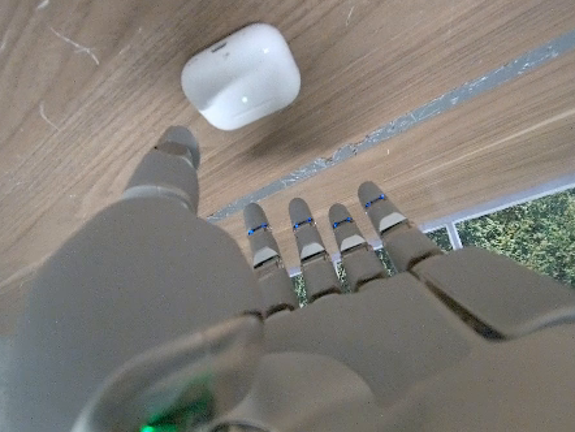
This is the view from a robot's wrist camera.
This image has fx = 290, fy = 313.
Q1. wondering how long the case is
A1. Around 56 millimetres long.

